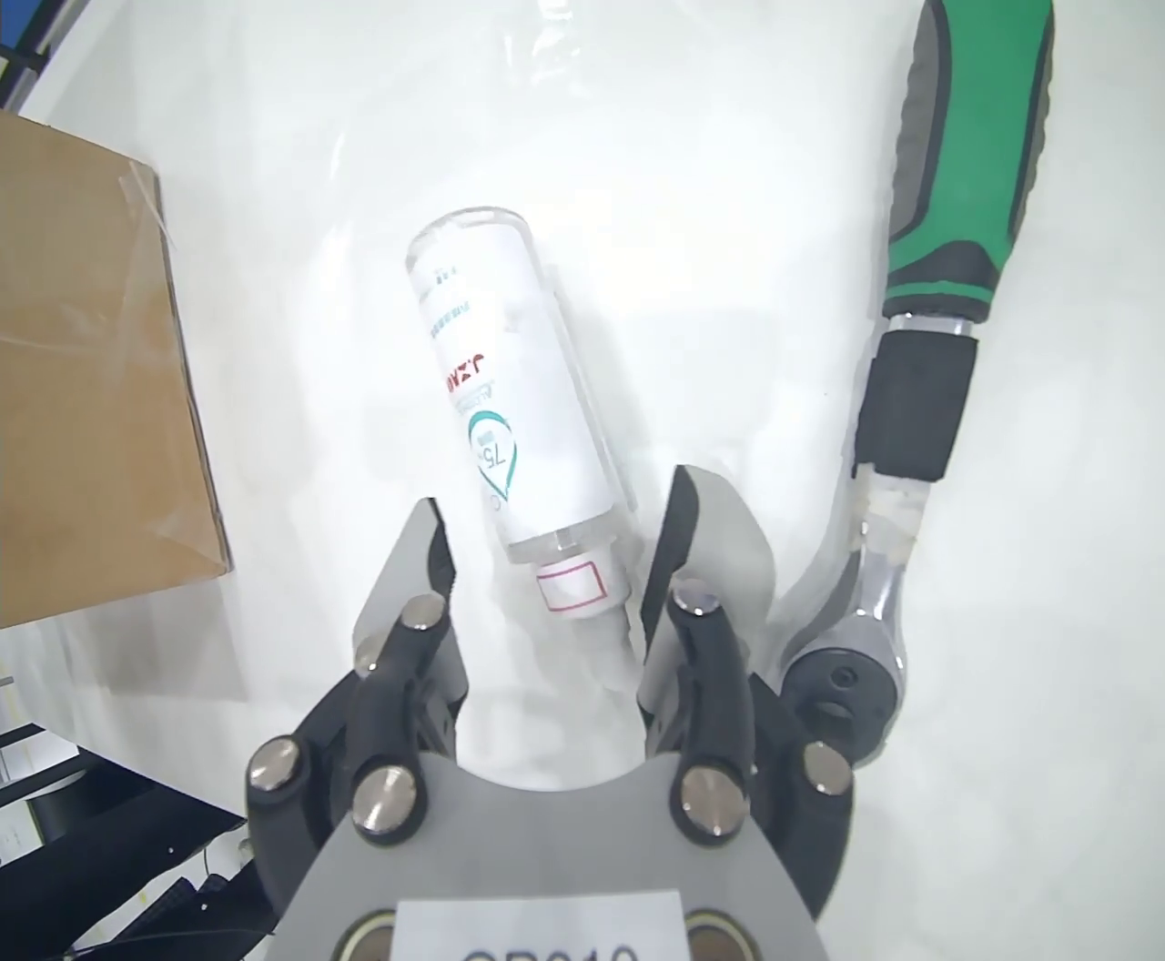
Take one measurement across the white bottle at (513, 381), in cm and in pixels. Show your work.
True size ≈ 15.8 cm
Endpoints: (456, 212), (619, 689)
Size in the image = sqrt((619 - 456)^2 + (689 - 212)^2) = 504 px
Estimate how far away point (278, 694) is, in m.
0.24
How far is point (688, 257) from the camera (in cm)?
13.1
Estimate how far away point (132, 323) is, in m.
0.21
